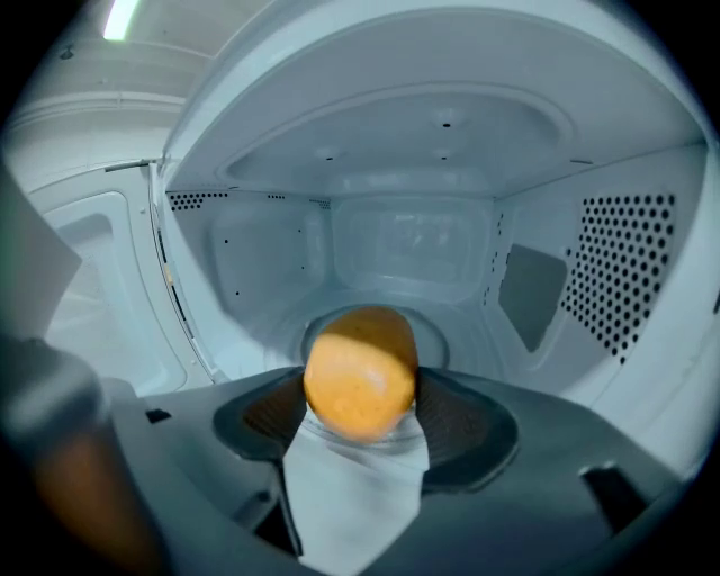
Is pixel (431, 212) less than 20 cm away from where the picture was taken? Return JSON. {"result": false}
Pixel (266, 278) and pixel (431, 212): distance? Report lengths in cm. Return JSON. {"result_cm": 26.4}
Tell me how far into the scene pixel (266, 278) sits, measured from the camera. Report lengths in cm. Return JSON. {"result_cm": 21.4}
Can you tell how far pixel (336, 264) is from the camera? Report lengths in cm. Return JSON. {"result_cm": 33.8}
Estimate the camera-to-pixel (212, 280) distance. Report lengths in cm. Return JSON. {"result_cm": 13.9}
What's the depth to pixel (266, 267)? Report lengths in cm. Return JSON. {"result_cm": 21.2}
